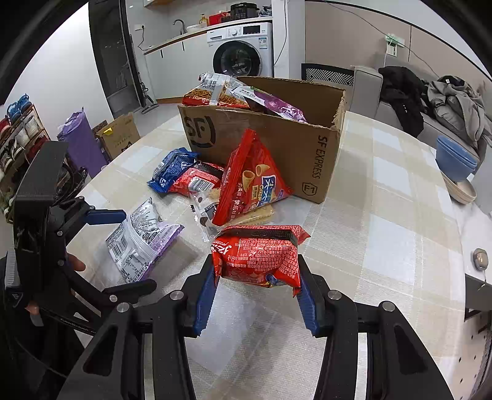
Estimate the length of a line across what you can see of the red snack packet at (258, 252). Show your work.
True size ≈ 3.7 cm
Edge pixels: (253, 283), (263, 225)
Size in the image = sqrt((263 - 253)^2 + (283 - 225)^2) = 59 px
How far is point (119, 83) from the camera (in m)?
1.98
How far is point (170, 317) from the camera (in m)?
0.06
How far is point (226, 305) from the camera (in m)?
0.15
